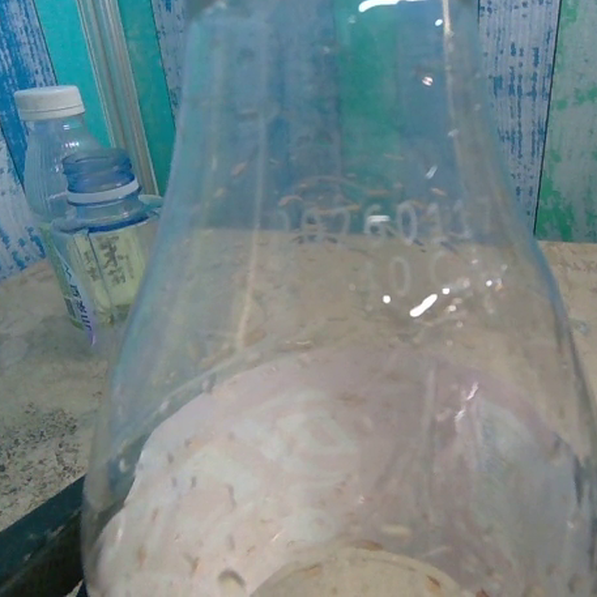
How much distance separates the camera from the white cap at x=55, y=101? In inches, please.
13.0
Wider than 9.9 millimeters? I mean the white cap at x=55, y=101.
Yes
